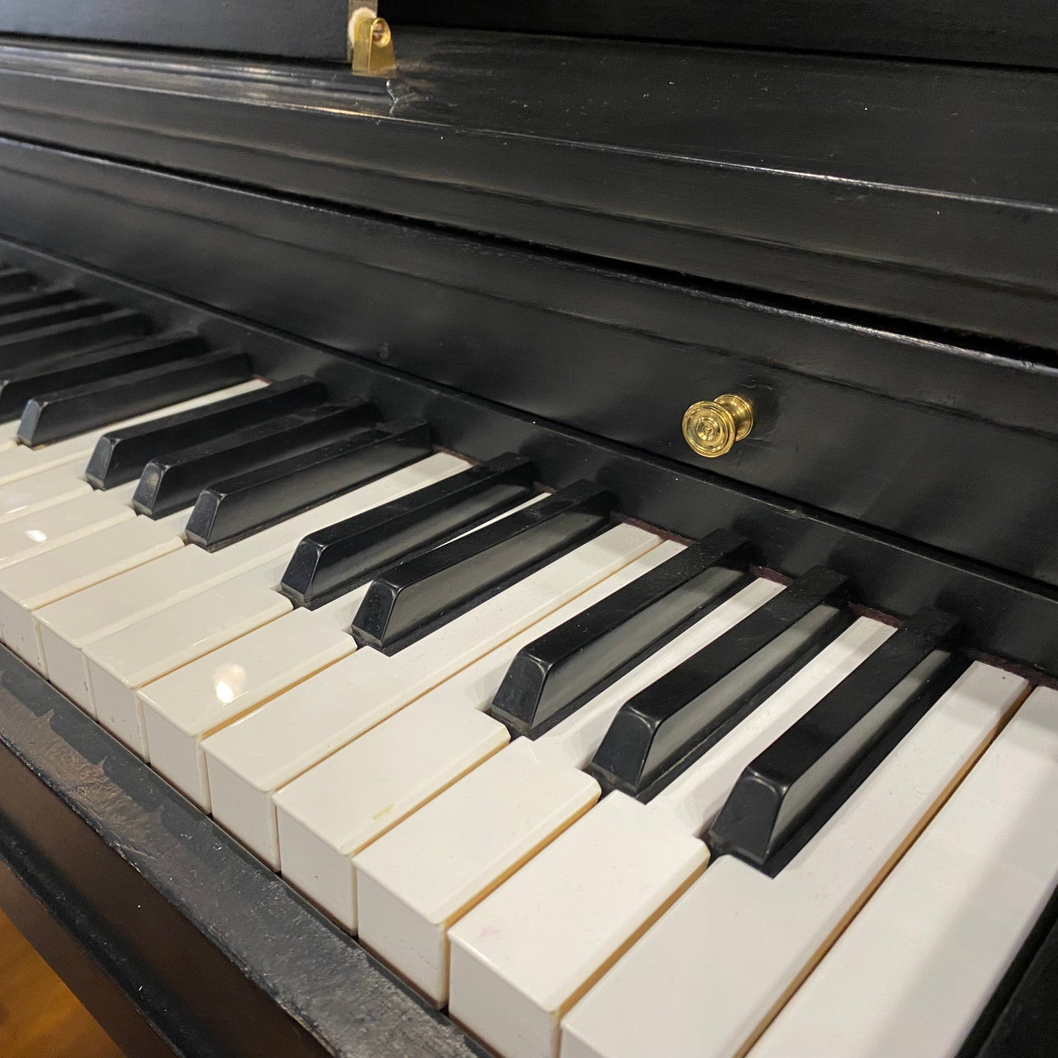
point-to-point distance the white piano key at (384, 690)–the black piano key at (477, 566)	5.4 cm
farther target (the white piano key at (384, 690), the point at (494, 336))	the point at (494, 336)
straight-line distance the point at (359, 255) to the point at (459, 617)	14.1 cm
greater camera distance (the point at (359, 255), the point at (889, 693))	the point at (359, 255)
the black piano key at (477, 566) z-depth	37.2 cm
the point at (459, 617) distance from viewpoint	36.2 cm
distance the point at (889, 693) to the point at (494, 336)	16.0 cm
